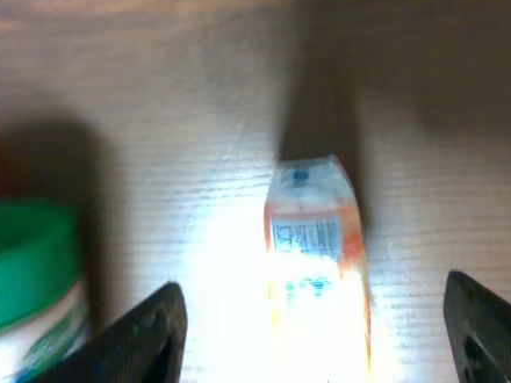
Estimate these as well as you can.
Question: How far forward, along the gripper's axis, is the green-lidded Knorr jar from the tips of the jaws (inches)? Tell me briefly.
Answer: 0.7 inches forward.

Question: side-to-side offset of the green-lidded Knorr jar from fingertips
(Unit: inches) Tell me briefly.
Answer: Maybe 3.6 inches left.

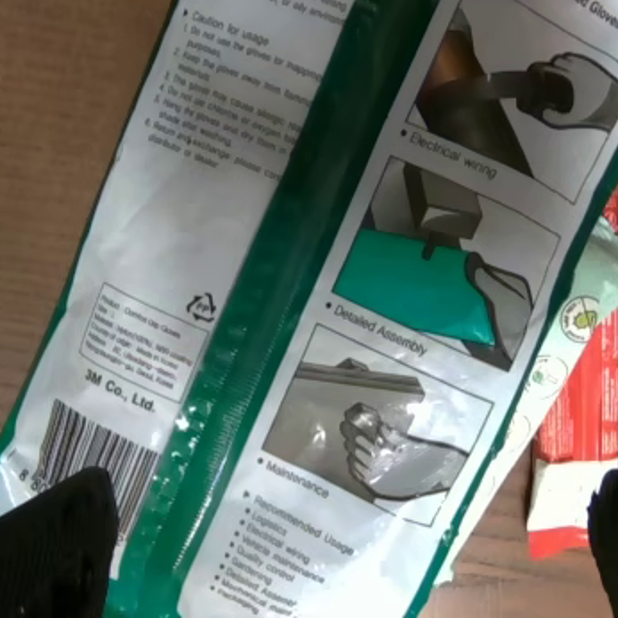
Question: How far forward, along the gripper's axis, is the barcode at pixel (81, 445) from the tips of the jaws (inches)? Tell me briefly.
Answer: 2.2 inches forward.

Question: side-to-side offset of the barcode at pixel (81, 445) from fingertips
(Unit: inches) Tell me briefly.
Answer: Maybe 2.9 inches left.

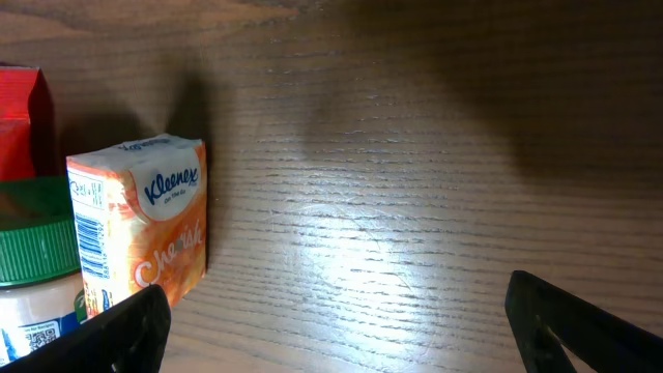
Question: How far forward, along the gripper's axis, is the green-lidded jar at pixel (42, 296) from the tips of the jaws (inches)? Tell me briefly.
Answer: 1.1 inches forward.

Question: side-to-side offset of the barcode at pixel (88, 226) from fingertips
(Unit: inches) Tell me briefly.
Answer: Maybe 3.4 inches left.

